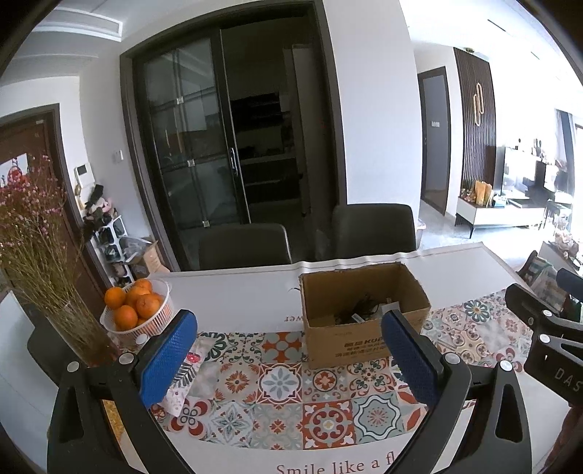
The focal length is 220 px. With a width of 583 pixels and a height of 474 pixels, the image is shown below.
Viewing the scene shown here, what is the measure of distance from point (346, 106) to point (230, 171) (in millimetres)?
934

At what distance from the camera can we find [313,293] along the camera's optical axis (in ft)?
1.632

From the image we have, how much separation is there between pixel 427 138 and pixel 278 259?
372.1cm

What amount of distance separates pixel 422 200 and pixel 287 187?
2.304 meters

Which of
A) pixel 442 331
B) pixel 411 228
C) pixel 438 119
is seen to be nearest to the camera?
pixel 442 331

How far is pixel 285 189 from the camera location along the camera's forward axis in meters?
3.431

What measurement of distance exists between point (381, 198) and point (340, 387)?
4.673 ft

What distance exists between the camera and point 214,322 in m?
0.579

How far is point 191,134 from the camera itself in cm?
139.7

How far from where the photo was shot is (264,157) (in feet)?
10.555

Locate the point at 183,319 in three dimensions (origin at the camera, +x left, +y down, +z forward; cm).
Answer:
(5.2, 3.5, 9.8)

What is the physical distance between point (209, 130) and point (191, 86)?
393 mm

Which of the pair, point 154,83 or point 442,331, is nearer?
point 442,331

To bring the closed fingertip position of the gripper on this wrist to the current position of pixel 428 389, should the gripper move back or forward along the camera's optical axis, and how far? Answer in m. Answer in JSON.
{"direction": "back", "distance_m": 0.073}

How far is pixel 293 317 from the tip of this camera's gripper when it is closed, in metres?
0.465

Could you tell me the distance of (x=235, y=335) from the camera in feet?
1.754

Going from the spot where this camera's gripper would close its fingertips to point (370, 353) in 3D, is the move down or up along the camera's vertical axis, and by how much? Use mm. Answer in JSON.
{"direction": "down", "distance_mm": 180}

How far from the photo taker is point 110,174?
1388mm

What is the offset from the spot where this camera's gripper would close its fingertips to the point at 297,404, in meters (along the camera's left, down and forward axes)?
(-0.017, 0.270, 0.228)

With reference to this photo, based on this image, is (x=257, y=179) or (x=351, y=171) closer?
(x=351, y=171)

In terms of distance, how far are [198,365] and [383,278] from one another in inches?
18.36

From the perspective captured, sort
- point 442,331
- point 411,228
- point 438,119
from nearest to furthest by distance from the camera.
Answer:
point 442,331 → point 411,228 → point 438,119

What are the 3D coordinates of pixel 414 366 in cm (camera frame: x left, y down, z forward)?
(-5.1, 4.8, 7.1)

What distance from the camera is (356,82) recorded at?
43.56 inches

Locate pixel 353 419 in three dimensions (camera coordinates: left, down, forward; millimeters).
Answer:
(-119, 317, 312)

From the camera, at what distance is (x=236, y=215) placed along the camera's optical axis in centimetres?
173.1

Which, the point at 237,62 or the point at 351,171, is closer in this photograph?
the point at 351,171
